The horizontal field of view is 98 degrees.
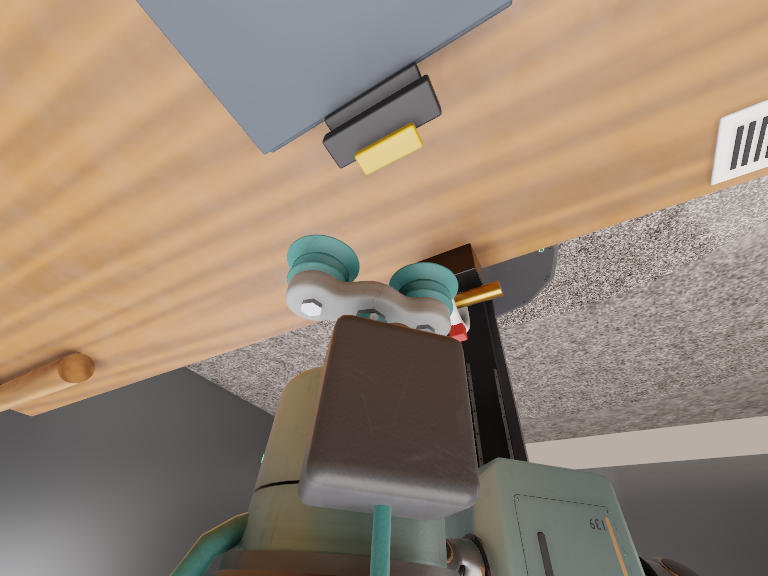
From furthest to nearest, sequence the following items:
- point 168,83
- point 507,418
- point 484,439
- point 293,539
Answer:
1. point 507,418
2. point 484,439
3. point 168,83
4. point 293,539

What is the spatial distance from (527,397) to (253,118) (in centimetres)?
260.2

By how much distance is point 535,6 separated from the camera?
269 millimetres

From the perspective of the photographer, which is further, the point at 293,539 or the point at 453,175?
the point at 453,175

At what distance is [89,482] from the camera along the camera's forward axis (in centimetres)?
173.0

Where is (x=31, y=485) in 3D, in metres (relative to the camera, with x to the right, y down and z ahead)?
(-1.647, 0.923, 1.551)

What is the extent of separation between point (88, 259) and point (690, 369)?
9.307ft

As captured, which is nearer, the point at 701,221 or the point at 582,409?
the point at 701,221

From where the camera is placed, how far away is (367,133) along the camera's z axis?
250mm

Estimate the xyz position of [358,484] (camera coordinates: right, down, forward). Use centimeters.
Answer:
(-0.4, 3.2, 5.5)

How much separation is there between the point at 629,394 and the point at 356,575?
2.90 m

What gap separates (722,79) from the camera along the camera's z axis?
29.8 cm

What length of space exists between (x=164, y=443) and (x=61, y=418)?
56.5 centimetres

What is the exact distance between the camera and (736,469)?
9.702 feet

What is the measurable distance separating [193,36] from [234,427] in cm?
282.3

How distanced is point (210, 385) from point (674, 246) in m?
2.88

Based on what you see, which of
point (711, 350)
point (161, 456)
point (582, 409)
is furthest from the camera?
point (582, 409)

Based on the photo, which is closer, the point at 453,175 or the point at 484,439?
the point at 453,175

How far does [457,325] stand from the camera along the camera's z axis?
0.40 meters

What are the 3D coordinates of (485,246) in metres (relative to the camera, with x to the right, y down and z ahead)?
(0.137, -0.056, 0.449)

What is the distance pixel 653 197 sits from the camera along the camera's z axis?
1.260ft

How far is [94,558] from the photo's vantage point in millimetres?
1661

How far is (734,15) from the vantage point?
0.874 ft
